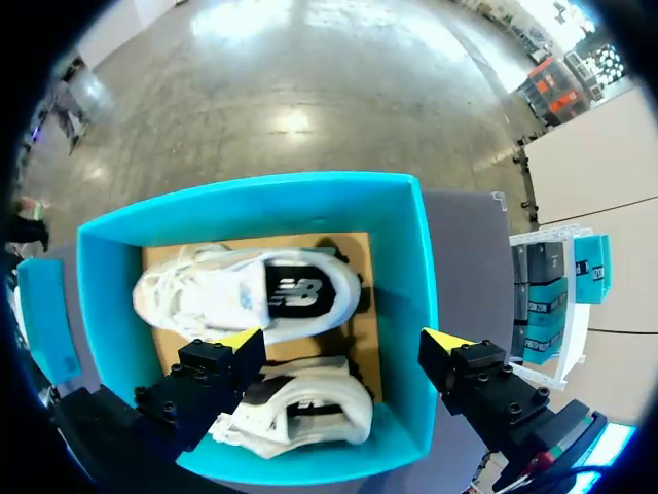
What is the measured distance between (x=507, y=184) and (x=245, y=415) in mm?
2103

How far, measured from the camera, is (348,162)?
114.6 cm

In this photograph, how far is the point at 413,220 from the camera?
6.62 inches

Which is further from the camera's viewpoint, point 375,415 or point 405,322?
point 375,415

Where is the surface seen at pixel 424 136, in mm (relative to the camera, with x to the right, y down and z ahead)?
(558, -809, 1272)

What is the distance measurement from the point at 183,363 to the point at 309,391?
163mm

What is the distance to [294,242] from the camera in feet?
0.906

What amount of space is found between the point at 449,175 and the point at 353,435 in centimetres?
149.7

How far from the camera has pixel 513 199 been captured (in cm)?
140.8

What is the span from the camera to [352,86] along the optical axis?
1215 mm

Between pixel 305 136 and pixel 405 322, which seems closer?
pixel 405 322

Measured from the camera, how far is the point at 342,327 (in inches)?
11.04

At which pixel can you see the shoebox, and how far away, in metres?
(256, 196), 0.154 metres

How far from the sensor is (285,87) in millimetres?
1124

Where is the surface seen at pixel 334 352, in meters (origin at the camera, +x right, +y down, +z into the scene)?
(-0.012, 0.136, 0.276)

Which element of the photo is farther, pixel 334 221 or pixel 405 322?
pixel 334 221

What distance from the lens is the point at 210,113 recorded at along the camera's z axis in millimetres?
1014

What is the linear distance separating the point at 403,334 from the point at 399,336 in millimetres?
12
